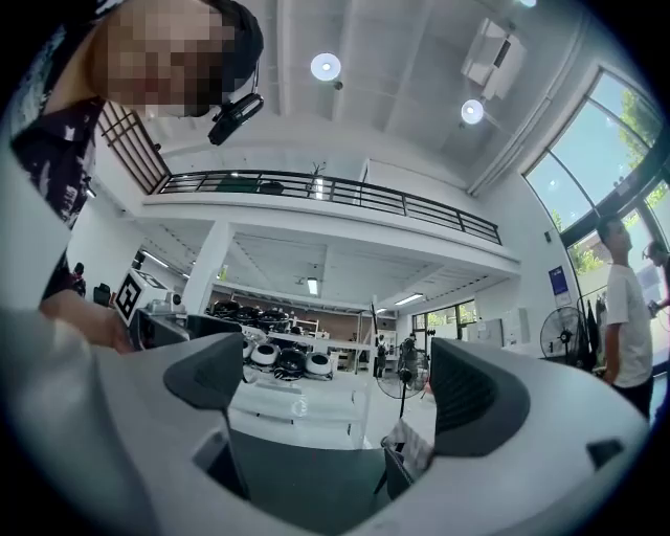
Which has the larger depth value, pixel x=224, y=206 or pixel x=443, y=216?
pixel x=443, y=216
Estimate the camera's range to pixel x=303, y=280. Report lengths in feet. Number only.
14.6
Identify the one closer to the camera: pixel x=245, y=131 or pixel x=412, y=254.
pixel x=412, y=254
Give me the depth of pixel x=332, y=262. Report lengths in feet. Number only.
11.0
